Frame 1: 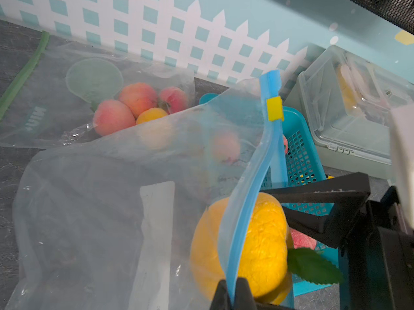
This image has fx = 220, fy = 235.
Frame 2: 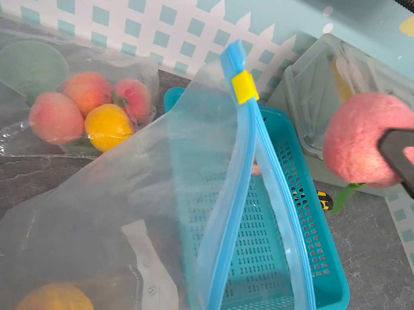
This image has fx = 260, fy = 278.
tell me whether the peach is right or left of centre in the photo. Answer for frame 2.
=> left
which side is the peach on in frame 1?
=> left
